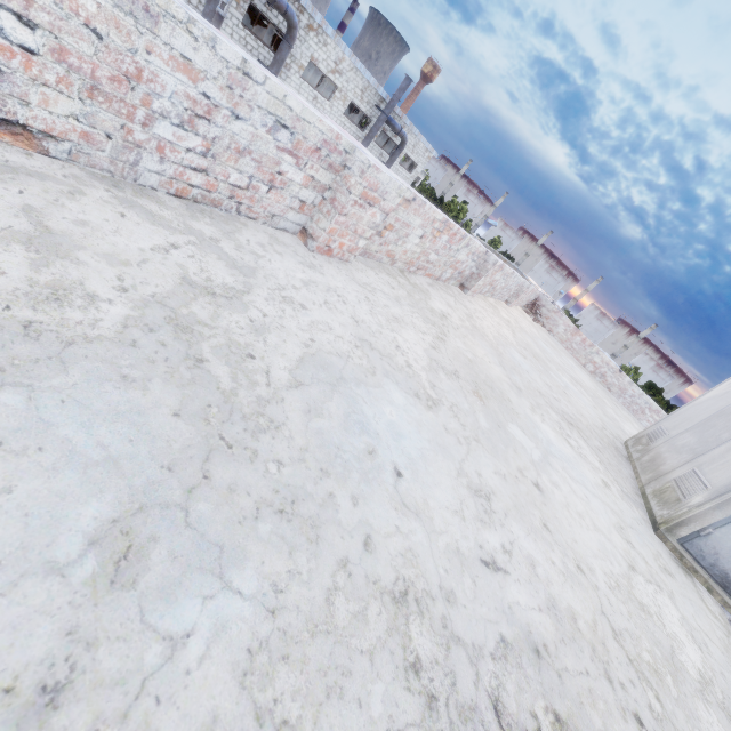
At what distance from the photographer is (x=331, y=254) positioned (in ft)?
10.3

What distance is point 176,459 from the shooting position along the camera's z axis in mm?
1045

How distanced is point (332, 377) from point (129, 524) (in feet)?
3.72

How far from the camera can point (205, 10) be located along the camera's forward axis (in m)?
16.1

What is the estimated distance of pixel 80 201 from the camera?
154 cm

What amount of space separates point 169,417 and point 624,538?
12.2 ft

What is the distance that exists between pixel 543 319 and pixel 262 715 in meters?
15.4

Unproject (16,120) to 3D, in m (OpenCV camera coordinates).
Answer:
(-1.39, -0.97, 1.45)

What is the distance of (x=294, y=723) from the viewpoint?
0.81 metres

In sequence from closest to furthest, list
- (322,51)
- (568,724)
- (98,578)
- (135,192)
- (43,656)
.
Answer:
1. (43,656)
2. (98,578)
3. (568,724)
4. (135,192)
5. (322,51)

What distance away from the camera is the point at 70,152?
1637 mm

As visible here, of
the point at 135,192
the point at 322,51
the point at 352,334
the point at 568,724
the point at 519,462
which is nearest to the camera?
the point at 568,724

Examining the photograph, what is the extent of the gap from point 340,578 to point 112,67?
2.15 meters

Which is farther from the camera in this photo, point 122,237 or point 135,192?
point 135,192

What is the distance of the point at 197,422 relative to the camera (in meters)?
1.17

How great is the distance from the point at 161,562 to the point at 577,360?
1545cm

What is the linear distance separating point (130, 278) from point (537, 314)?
14.6m

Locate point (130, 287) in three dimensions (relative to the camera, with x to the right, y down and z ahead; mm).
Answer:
(-892, -297, 1390)

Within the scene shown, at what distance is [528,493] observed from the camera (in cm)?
248

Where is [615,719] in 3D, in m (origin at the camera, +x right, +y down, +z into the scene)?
(1.03, 1.45, 1.50)

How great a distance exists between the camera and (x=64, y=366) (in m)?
1.02

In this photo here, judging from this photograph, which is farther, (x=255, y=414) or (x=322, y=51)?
(x=322, y=51)
